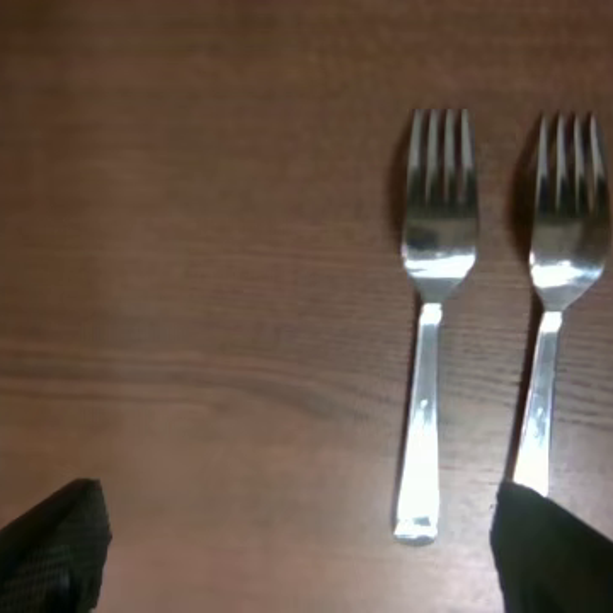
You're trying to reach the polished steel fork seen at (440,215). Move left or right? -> Looks like right.
